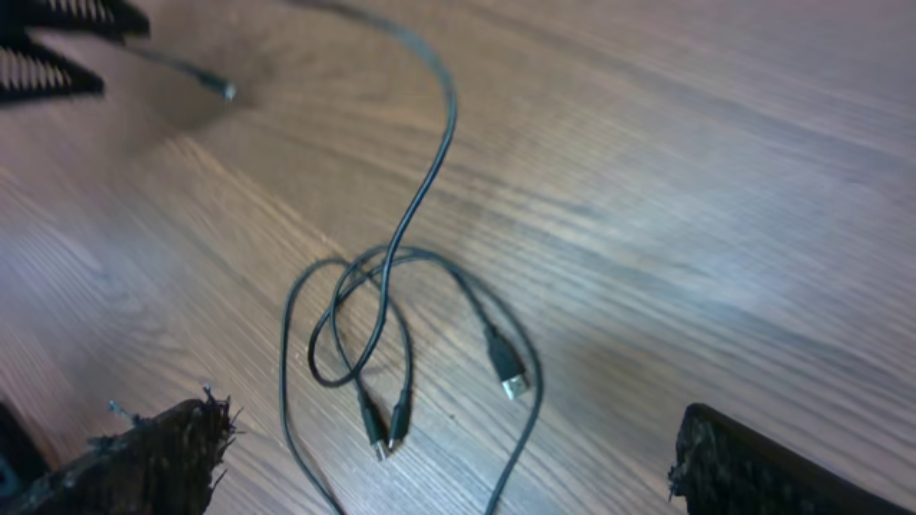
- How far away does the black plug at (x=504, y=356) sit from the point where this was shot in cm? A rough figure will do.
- ~31 cm
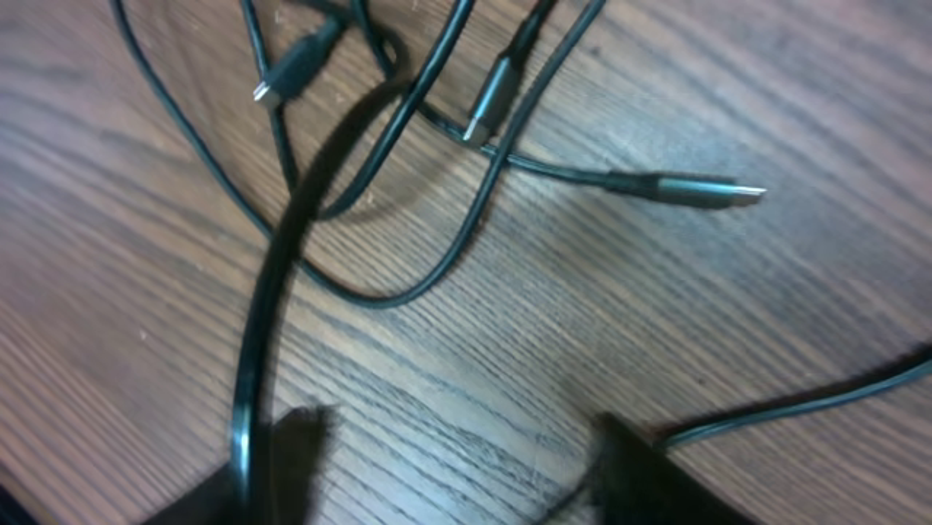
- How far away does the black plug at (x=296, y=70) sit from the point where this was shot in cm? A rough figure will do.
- ~17 cm
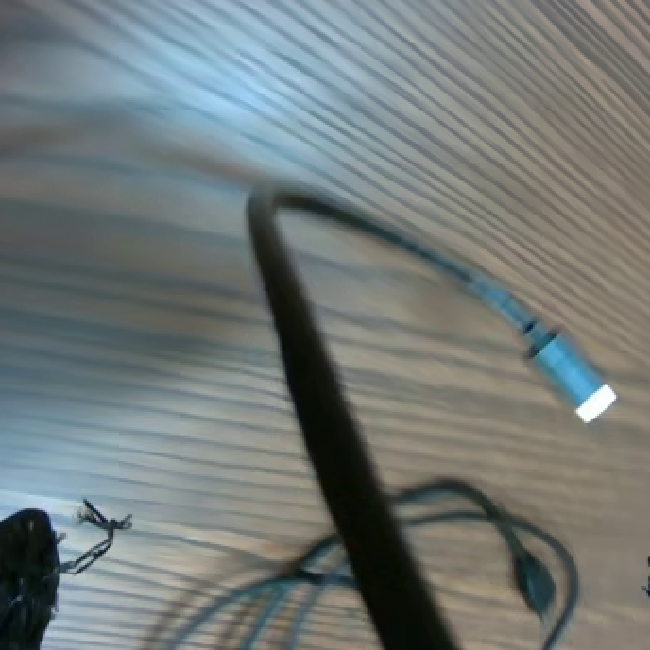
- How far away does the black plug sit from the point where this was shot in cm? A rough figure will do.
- ~30 cm
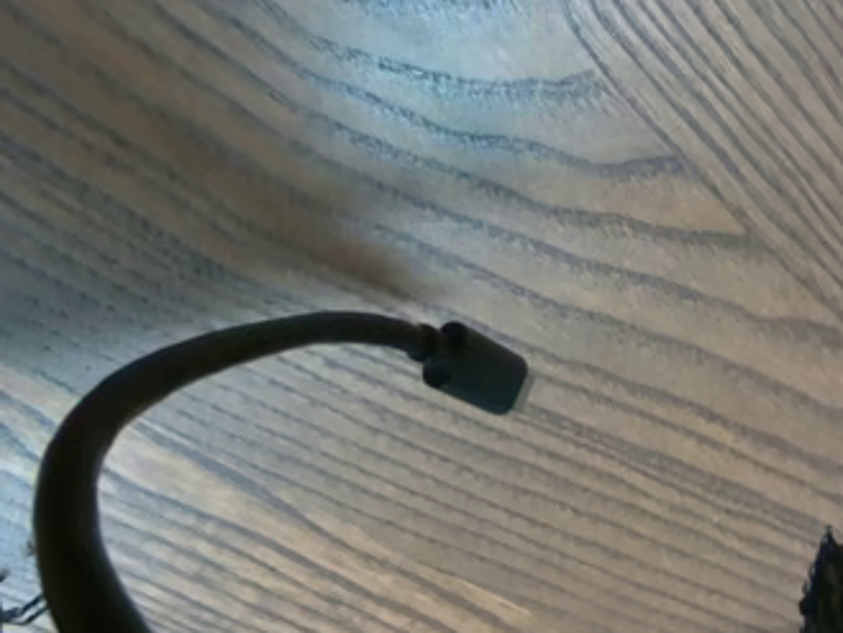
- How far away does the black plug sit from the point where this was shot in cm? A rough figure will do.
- ~20 cm
